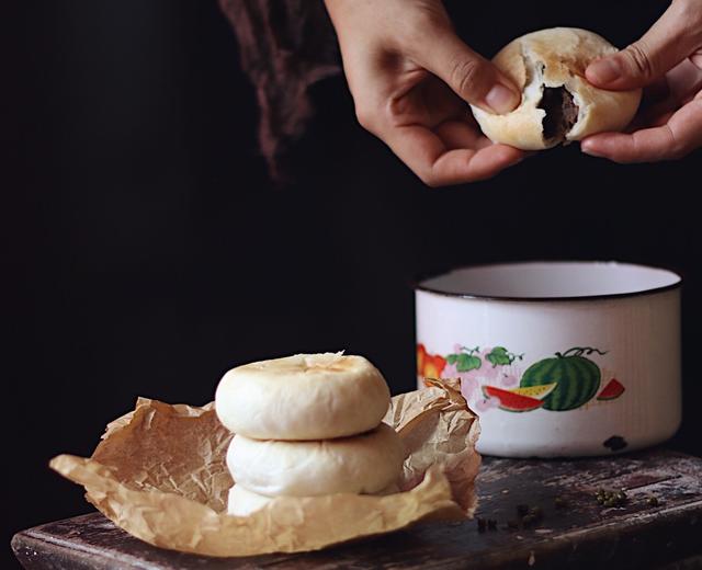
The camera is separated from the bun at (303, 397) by 71 cm.
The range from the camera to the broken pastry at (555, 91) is 86 cm.
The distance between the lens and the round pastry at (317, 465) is 71 cm.
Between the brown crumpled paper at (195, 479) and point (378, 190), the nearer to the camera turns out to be the brown crumpled paper at (195, 479).
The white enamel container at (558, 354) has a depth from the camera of 85 cm.
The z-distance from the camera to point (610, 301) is 86 cm.
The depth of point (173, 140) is 101 cm.
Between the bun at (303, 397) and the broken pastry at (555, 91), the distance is 24 cm.
